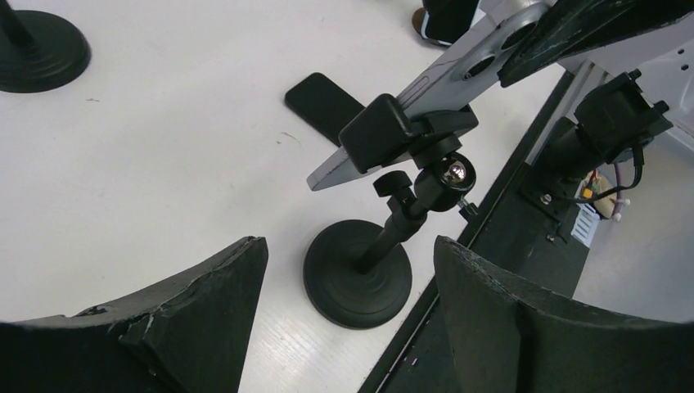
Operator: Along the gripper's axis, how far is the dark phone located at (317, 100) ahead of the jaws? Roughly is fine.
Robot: About 31 centimeters.
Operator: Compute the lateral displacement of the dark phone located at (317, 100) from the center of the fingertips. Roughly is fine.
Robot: Left: 4 centimeters.
